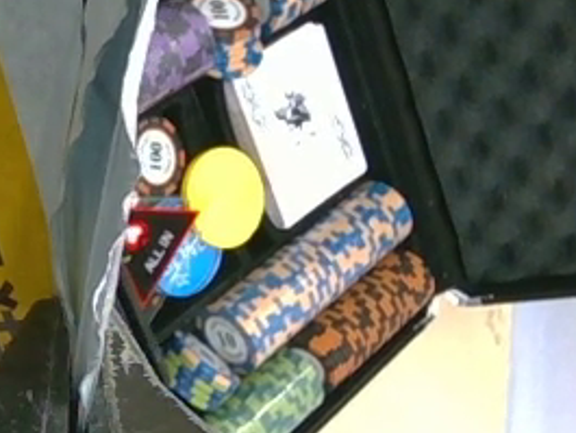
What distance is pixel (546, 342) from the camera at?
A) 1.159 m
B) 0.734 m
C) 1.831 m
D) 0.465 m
B
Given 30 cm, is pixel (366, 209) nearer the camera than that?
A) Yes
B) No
B
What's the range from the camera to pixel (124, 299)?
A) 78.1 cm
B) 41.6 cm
B
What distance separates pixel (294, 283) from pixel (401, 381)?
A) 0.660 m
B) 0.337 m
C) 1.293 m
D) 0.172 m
D
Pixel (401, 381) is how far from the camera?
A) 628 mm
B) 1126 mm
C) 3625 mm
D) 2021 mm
A
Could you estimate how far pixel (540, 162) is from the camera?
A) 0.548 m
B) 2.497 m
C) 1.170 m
A
